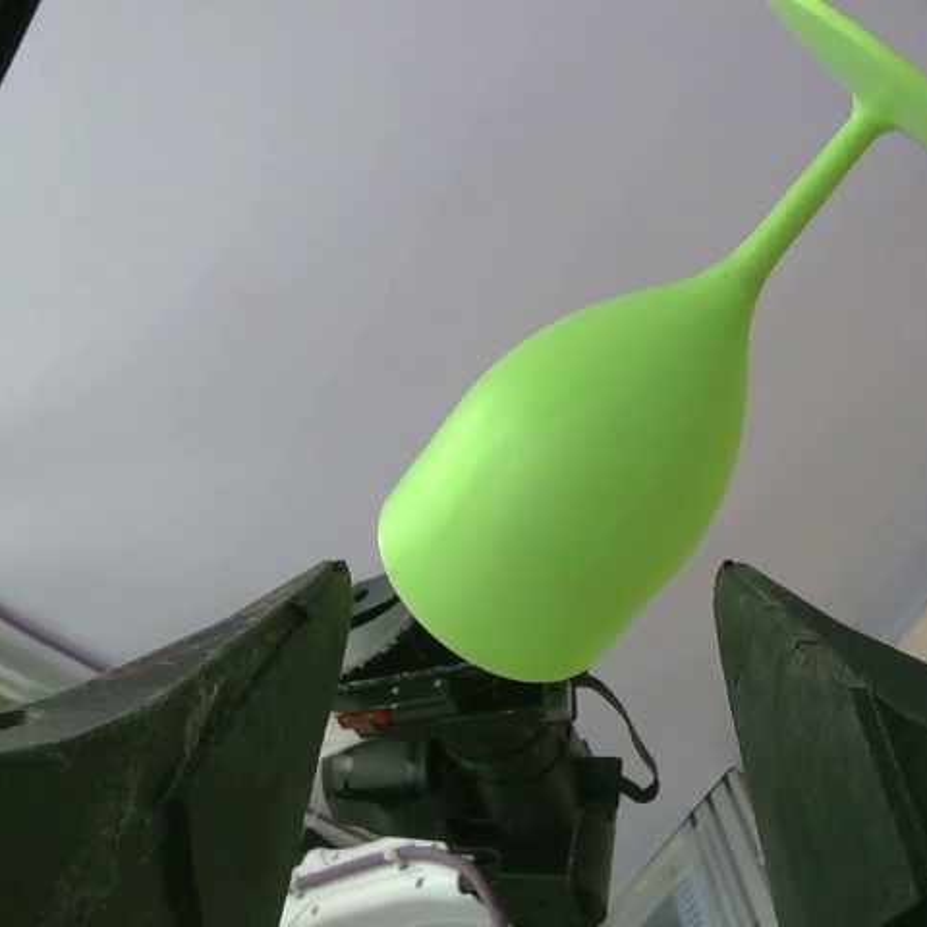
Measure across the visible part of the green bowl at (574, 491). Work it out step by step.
Physical span ≈ 16.4 cm
Opposite edges: (414, 614), (926, 75)
Span in the image = √((926 - 414)² + (614 - 75)²) = 743 px
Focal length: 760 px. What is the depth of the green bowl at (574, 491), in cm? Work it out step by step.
Distance from the camera = focal length · physical span / span in the image = 760 · 16.4 / 743 = 16.8 cm
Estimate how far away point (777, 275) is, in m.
0.69
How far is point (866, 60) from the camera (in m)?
0.14
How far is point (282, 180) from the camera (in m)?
0.64
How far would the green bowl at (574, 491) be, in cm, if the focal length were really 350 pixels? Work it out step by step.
Distance from the camera = focal length · physical span / span in the image = 350 · 16.4 / 743 = 7.7 cm
